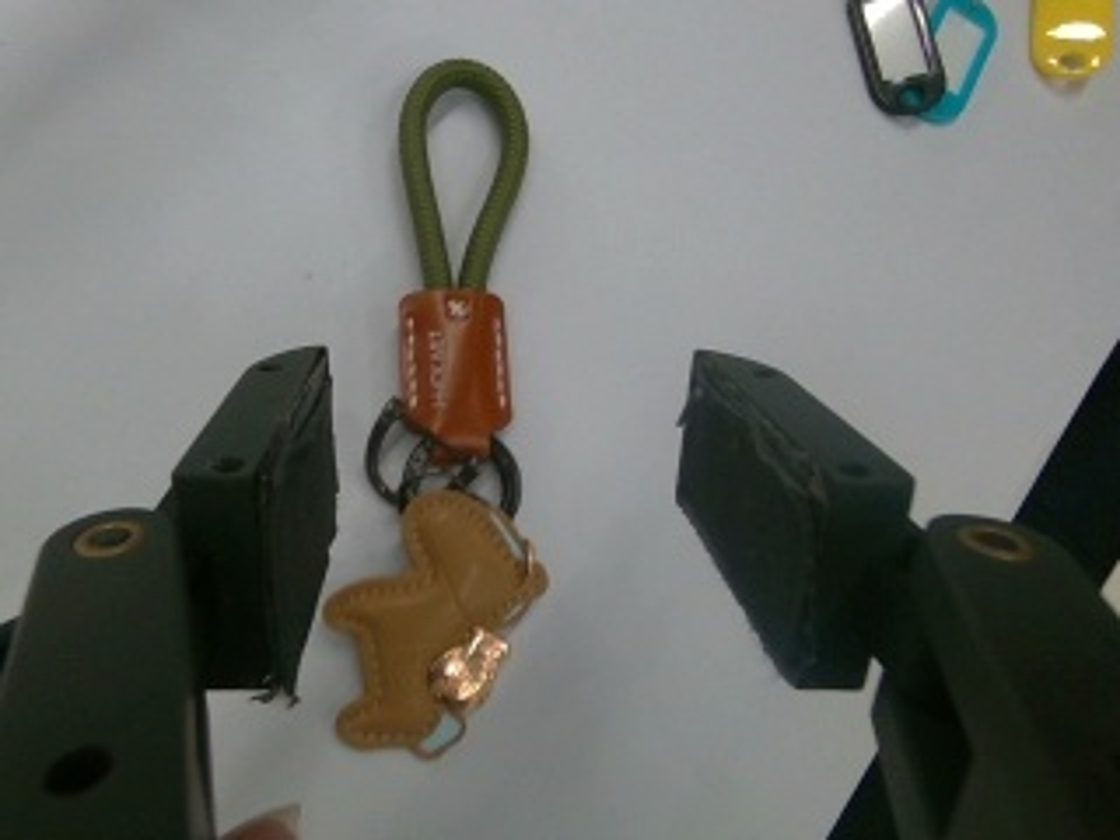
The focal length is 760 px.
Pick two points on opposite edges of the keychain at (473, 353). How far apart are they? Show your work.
Actual size ≈ 16.1 cm
Endpoints: (413, 752), (513, 91)
Apparent size = √((513 - 413)² + (752 - 91)²) = 669 px
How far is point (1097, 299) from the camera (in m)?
0.228
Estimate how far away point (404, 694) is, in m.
0.159
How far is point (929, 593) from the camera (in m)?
0.070
